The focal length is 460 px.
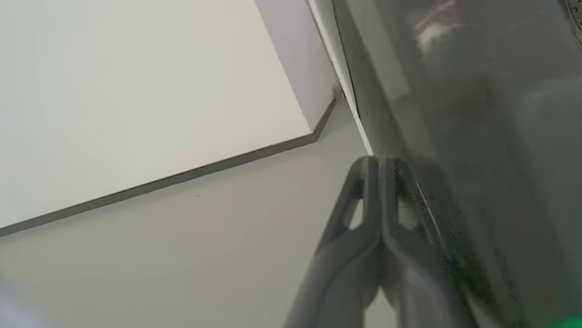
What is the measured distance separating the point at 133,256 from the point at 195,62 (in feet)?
2.612

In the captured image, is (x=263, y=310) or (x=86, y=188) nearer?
(x=263, y=310)

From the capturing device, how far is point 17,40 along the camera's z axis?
207.6 cm

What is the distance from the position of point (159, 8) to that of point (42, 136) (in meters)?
0.901

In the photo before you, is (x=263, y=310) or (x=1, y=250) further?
(x=1, y=250)

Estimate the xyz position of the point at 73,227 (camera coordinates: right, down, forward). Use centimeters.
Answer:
(-100.3, 28.9, 232.7)

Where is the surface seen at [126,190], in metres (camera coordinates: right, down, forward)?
(-0.784, 0.120, 2.363)

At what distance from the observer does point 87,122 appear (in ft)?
7.263

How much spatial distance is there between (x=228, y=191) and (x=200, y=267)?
1.705ft

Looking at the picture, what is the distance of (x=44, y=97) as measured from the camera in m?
2.191

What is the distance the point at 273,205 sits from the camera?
1591mm

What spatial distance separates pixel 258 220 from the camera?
5.077ft

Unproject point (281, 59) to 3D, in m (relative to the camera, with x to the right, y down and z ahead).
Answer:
(-0.041, -0.436, 1.896)

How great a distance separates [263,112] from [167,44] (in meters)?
0.472

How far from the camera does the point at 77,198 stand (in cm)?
245.3

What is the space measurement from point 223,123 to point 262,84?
264mm

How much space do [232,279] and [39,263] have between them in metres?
1.173

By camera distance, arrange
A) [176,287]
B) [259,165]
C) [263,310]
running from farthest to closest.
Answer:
[259,165]
[176,287]
[263,310]

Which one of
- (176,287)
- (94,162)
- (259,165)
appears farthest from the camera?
(94,162)

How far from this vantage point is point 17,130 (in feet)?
7.613

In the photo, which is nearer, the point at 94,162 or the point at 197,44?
the point at 197,44

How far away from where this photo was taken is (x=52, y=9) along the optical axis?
1969mm

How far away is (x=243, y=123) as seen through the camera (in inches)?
81.34
